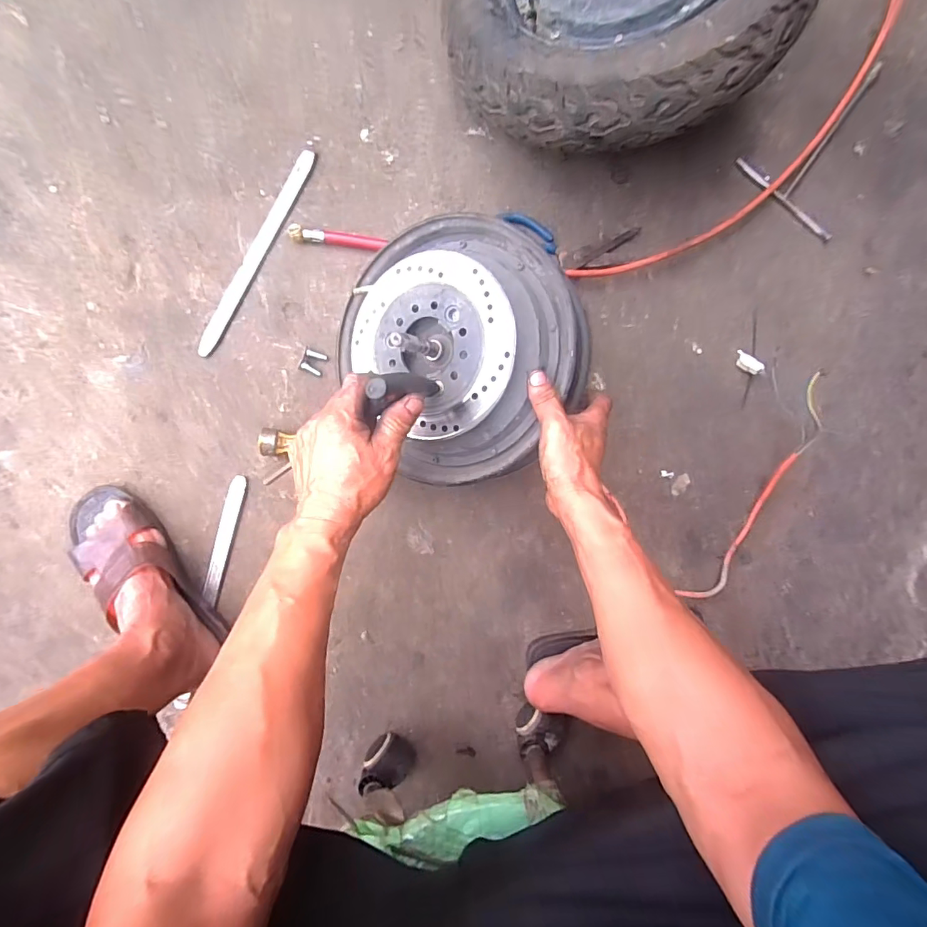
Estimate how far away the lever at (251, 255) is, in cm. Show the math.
Opposite edges: (313, 151), (200, 357)
True size ≈ 28.4 cm
Size in pixels = √((313 - 200)² + (357 - 151)²) = 235 px
Focal length ≈ 490 px
Distance = focal length · true size / size in pixels = 490 · 28.4 / 235 = 59.2 cm
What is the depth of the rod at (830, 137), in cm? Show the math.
Opposite edges: (882, 62), (783, 199)
True size ≈ 24.3 cm
Size in pixels = √((882 - 783)² + (199 - 62)²) = 169 px
Distance = focal length · true size / size in pixels = 490 · 24.3 / 169 = 70.5 cm
